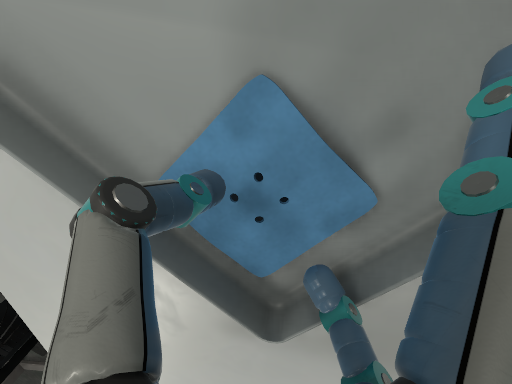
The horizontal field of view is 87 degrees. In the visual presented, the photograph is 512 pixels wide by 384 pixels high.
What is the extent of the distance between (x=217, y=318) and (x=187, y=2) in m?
0.20

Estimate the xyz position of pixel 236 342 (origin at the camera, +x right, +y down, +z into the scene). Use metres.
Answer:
(-0.016, 0.121, 0.220)

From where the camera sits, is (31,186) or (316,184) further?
(31,186)

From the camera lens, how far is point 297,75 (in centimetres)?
11.8

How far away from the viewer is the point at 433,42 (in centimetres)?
10.5

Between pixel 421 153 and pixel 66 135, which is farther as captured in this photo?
pixel 66 135

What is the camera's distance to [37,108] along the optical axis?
0.14 metres

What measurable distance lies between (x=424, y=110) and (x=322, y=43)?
52 millimetres

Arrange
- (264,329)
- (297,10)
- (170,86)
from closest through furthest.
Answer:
(297,10) → (170,86) → (264,329)

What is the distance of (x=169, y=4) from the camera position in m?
0.11

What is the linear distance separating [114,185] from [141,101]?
0.08 metres

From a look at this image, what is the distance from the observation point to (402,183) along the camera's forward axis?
13.4cm

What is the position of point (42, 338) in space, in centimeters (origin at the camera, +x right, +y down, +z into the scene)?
(-20.4, 14.0, 26.1)

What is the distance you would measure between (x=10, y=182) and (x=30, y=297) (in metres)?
0.12

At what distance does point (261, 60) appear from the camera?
117 millimetres

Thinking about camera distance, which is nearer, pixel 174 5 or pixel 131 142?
pixel 174 5

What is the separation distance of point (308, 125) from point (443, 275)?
0.279 ft

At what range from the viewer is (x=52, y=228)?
188mm

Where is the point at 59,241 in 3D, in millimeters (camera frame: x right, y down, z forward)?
(-139, 35, 193)

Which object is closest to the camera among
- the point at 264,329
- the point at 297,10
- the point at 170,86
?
the point at 297,10

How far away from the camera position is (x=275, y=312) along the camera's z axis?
7.15 inches

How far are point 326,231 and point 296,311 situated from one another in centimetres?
5.8

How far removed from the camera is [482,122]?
6.2 cm
